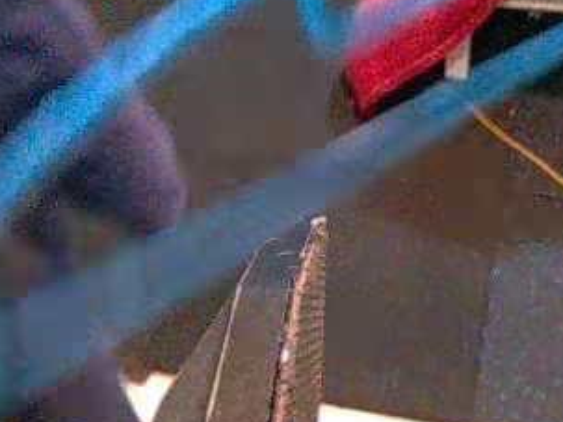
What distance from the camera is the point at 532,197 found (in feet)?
3.876

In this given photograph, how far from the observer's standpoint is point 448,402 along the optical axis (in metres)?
0.954

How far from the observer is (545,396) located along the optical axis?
0.937 metres

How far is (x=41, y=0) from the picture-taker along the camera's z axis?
341 mm

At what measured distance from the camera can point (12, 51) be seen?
1.116ft

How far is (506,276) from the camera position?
107.9cm

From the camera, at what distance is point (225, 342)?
8.5cm

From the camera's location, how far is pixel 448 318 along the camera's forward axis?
1.040 meters
